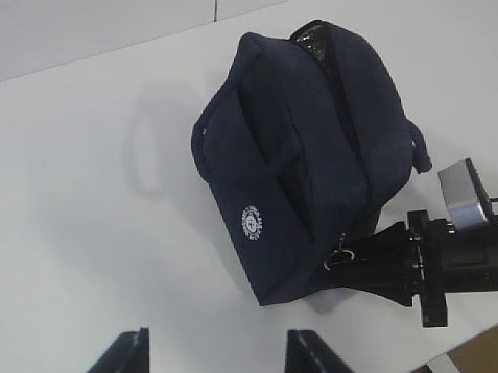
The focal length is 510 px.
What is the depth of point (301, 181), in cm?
44.0
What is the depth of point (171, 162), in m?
0.663
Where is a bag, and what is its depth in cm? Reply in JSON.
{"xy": [303, 177], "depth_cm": 43.6}
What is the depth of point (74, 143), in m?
0.677
